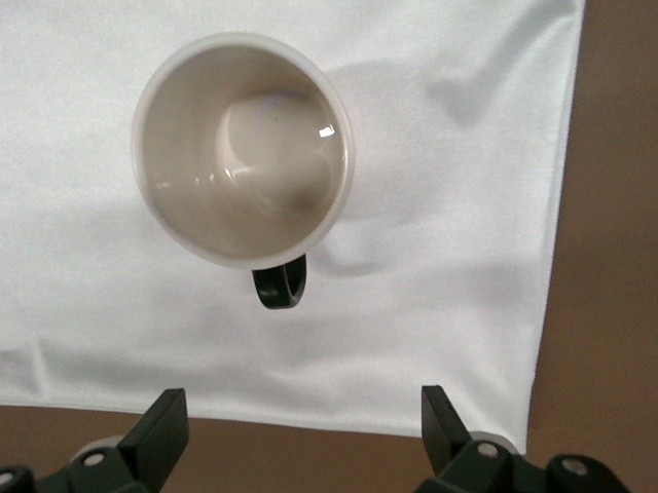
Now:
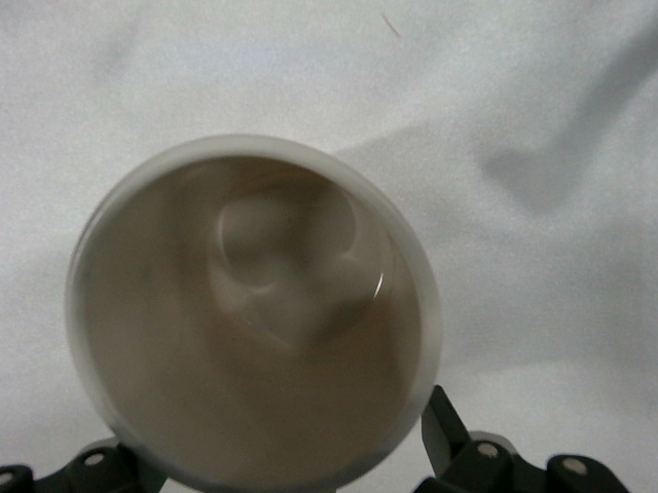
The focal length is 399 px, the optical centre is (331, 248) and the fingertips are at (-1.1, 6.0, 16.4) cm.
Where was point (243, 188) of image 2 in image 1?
[246, 92]
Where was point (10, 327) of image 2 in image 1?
[61, 173]
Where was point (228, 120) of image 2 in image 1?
[244, 29]
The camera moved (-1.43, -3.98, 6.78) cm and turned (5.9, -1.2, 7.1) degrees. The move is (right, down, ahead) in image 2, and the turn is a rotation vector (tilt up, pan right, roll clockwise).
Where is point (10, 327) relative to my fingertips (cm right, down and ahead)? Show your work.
In image 1: (61, 173)
Lens distortion: small
Without the rotation = (61, 173) rotated by (-5.9, 1.2, -7.1) degrees = (71, 248)
Shift in y = 248 - 327 = -79 px
Pixels from centre = 248 - 248 = 0 px
Depth = (focal length * move down - pixels from centre * move ahead) / shift = (399 * (-3.98) - 0 * 6.78) / (-79) = (-1588.02 - 0) / (-79) = -1588.02 / (-79) = 20.1 cm
Right of the camera ≈ -16.4 cm
Down from the camera ≈ 4.0 cm
Offset = (right, down, depth) - fingertips = (-16.4, 4.0, 20.1) - (-1.1, 6.0, 16.4) = (-15.3, -2.0, 3.7) cm
Is that point where the fingertips would close? no
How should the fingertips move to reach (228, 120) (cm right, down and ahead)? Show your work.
In image 1: (244, 29)
Lens distortion: small, but the shift is too small to rely on once the turn is undone
Depth by eye ≈ 16.9 cm
Right of the camera = (x - centre x) * depth / focal length = (228 - 331) * 16.9 / 399 = -4.4 cm
Down from the camera = (y - centre y) * depth / focal length = (120 - 248) * 16.9 / 399 = -5.4 cm
Offset = (right, down, depth) - fingertips = (-4.4, -5.4, 16.9) - (-1.1, 6.0, 16.4) = (-3.3, -11.4, 0.5) cm
Is that point where the fingertips would close? no
